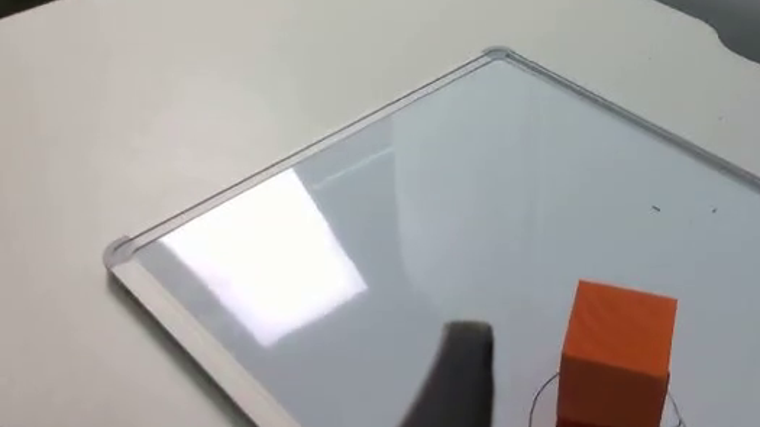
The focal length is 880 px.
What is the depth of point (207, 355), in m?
0.532
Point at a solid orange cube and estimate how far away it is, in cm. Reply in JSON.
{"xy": [618, 333], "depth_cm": 41.8}
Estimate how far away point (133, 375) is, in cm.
52.4
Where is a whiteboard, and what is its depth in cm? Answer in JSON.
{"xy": [497, 188], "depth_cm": 66.2}
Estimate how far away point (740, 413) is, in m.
0.507
